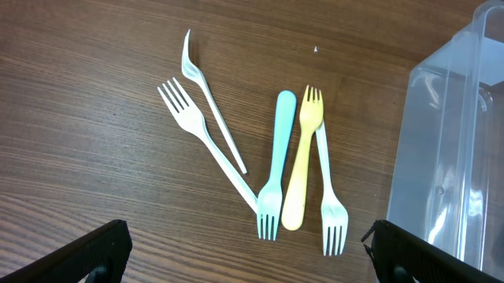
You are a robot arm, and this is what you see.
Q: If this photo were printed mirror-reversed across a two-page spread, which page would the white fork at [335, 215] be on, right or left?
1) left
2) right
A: 1
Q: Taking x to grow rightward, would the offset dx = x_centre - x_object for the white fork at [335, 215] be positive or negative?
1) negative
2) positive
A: 1
